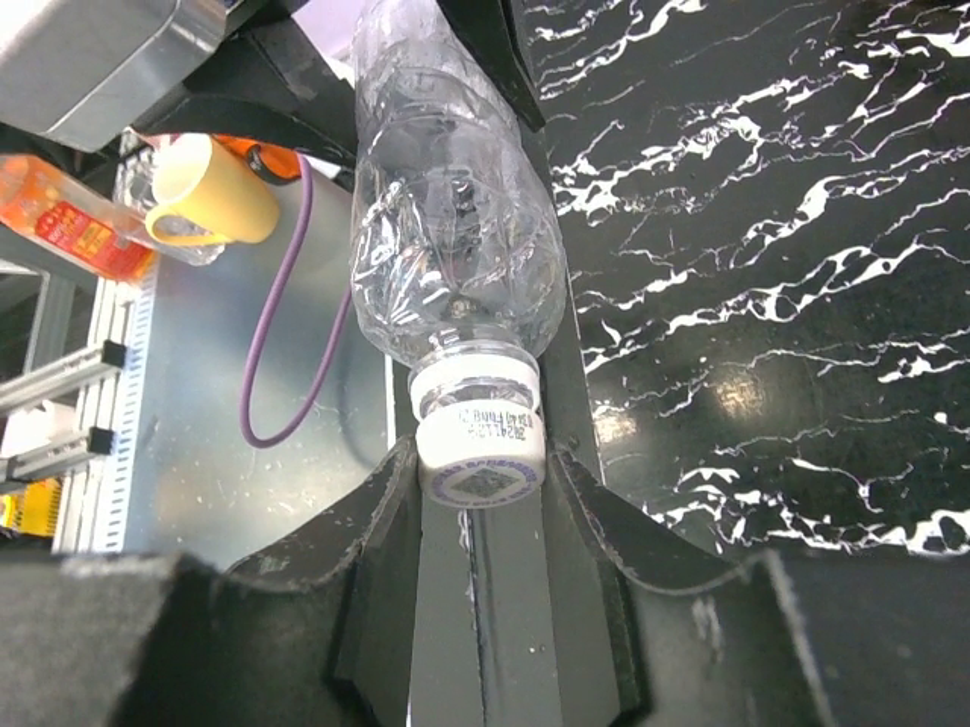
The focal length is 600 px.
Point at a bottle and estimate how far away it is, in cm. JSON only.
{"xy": [459, 258], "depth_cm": 14.3}
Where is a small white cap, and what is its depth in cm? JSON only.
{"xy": [479, 447], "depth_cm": 12.4}
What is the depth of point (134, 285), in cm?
74.0
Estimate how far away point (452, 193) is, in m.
0.148
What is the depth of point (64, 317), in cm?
202.4
